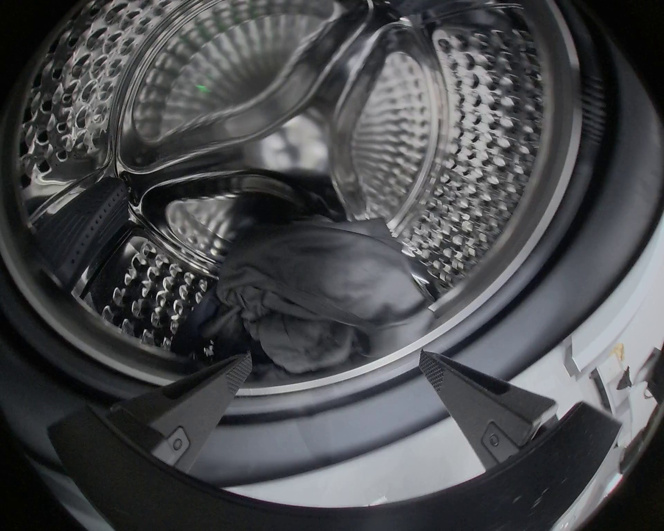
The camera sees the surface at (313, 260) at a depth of 5.4 inches.
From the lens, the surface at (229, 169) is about 7.2 inches away.
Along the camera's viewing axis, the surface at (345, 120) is 6.6 inches out.
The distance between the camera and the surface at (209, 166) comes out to 6.8 inches.
